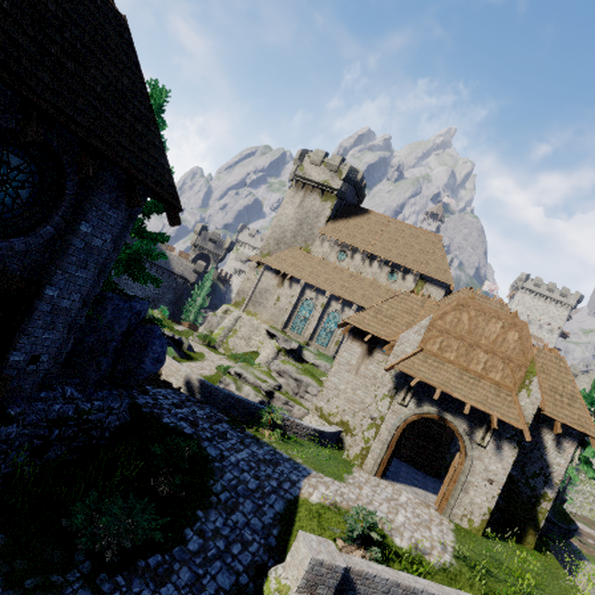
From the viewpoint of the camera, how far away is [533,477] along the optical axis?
19.9 metres

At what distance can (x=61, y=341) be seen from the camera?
32.5ft

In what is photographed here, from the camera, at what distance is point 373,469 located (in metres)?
18.9

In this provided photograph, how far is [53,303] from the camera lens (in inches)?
356

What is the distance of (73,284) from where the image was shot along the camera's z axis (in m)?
9.29

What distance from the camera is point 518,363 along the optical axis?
18300mm

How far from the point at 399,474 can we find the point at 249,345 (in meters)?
24.5

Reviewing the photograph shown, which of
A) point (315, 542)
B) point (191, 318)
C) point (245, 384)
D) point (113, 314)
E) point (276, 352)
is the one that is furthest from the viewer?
point (191, 318)

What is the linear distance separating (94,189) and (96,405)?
226 inches

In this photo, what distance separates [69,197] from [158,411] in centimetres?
818

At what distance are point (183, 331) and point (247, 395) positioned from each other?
86.7ft

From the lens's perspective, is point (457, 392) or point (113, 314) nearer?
point (113, 314)

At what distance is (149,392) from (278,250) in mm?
34971

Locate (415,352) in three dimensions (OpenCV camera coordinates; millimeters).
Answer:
(5367, 2521, 19323)

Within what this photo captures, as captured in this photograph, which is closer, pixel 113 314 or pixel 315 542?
pixel 315 542

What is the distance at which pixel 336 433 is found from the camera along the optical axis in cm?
2176

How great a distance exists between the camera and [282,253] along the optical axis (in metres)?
46.2

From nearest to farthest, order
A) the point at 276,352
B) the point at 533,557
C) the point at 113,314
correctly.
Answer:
the point at 113,314 → the point at 533,557 → the point at 276,352

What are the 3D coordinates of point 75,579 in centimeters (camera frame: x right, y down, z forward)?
(-430, 546, 827)

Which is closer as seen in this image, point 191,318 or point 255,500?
point 255,500

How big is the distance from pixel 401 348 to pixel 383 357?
326cm

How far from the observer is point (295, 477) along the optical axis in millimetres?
14289

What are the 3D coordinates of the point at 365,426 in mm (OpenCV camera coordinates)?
(3150, 5962, 19506)
